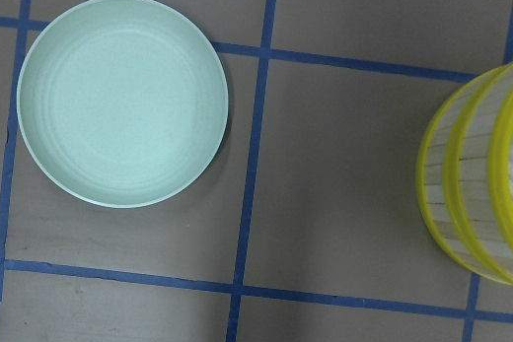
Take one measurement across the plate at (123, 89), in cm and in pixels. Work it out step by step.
Physical size ≈ 19.7 cm
Edges: (17, 101), (227, 101)
Apparent size = 227 - 17 = 210 px
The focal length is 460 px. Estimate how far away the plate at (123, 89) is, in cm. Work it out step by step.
Depth = focal length * physical size / apparent size = 460 * 19.7 / 210 = 43.2 cm
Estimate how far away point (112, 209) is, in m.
0.46
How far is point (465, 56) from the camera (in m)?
0.46
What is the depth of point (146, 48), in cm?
45.0
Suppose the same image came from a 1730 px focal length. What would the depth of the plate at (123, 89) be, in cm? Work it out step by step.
Depth = focal length * physical size / apparent size = 1730 * 19.7 / 210 = 162.3 cm
